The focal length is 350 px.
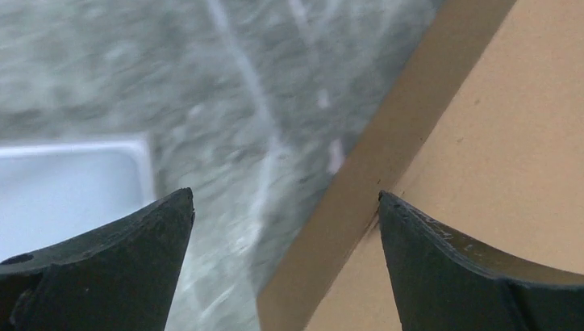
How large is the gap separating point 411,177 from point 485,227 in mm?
60

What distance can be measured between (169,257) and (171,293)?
0.014 m

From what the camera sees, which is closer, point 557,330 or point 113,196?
point 557,330

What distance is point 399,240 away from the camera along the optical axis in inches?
4.66

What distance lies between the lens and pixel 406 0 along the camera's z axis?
0.189 metres

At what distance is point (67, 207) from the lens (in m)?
0.175

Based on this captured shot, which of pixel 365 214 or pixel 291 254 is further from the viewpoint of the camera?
pixel 291 254

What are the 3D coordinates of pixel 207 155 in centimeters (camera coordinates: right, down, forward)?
(-4.5, -0.5, 18.7)

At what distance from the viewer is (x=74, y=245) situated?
8.8 centimetres

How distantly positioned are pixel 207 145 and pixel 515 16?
0.158 m

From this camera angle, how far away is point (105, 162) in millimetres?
172

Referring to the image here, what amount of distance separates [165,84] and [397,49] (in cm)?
12.7

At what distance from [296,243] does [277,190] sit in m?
0.034

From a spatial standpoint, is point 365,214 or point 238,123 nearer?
point 365,214

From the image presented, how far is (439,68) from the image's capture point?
0.553 ft

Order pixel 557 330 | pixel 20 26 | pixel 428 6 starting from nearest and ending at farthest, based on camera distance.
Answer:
pixel 557 330 → pixel 20 26 → pixel 428 6

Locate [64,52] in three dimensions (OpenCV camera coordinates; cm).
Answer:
(-10.5, -5.2, 15.9)

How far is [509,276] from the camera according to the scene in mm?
62

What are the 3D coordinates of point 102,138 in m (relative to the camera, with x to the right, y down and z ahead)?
(-0.093, -0.013, 0.172)

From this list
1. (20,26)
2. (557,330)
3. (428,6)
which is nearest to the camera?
(557,330)

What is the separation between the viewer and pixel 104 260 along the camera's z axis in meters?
0.084

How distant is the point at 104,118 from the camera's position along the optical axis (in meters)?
0.170

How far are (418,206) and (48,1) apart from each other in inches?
7.54
